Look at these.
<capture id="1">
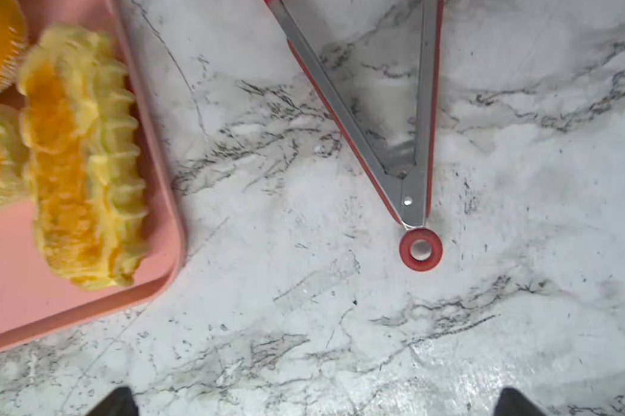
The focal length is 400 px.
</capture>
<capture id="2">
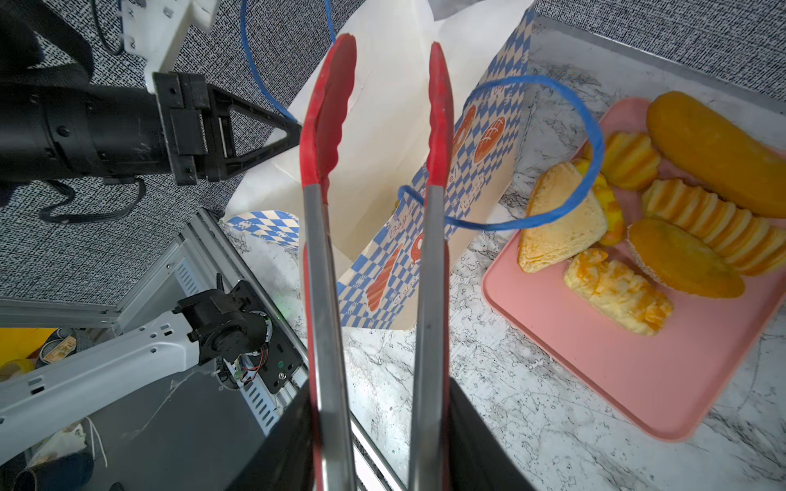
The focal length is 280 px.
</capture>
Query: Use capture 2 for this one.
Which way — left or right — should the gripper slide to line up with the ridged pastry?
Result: right
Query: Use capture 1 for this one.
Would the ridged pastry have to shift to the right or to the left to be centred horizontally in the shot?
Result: right
